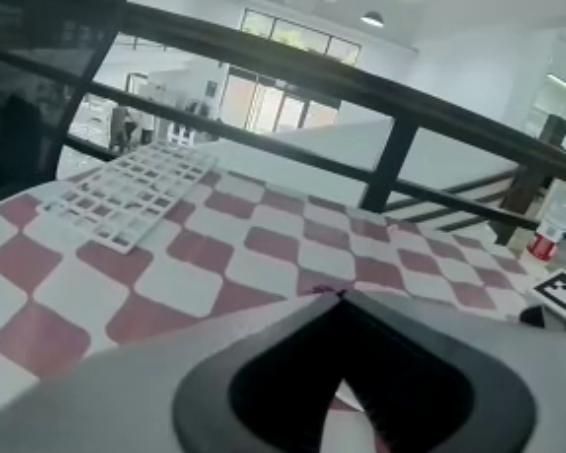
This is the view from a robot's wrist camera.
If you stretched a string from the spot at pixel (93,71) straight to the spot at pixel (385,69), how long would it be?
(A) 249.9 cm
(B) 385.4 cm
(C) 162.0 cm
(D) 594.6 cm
(D)
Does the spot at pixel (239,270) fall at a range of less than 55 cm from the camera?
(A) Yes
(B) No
(A)
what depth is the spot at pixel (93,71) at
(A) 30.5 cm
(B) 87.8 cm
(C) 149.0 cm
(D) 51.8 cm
(D)
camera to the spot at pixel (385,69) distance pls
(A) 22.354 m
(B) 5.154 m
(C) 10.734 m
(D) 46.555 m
(B)
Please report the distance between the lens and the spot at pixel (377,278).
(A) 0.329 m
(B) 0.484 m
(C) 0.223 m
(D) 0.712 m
(B)
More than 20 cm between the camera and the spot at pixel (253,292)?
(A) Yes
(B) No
(A)
